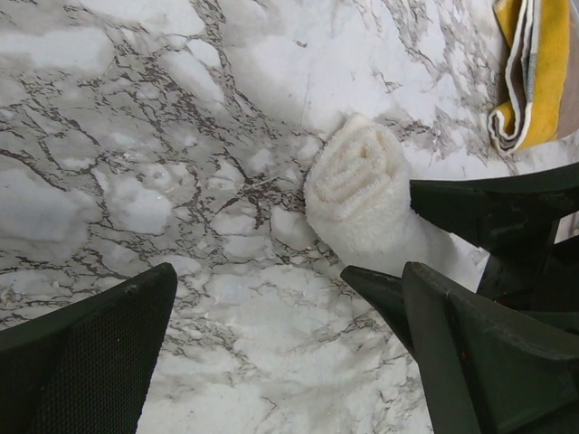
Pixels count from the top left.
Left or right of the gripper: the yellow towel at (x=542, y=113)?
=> right
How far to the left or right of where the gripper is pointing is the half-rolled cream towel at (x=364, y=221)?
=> right: 4.0 cm
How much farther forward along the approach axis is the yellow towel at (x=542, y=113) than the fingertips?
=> about 24.3 cm
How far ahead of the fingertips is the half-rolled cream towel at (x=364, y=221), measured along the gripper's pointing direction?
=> about 6.2 cm
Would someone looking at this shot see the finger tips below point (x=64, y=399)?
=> no
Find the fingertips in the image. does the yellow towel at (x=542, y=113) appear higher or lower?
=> higher
